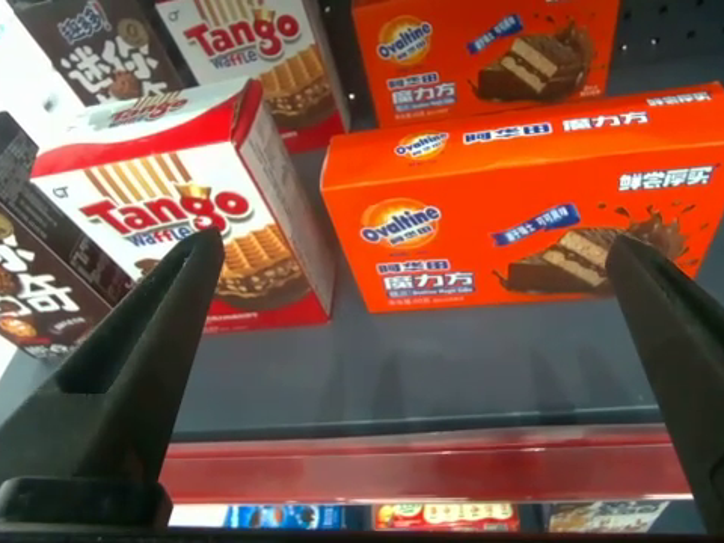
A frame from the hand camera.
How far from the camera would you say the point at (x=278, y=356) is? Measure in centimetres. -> I'd say 28.6 cm.
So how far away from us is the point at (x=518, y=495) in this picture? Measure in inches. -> The camera is 9.4 in from the point at (x=518, y=495).
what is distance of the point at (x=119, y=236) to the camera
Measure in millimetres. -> About 239 mm.
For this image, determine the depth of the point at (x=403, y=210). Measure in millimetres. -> 223 mm.
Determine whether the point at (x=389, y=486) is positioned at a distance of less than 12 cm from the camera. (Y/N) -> N
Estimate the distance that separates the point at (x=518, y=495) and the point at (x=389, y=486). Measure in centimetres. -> They're about 6.4 cm apart.
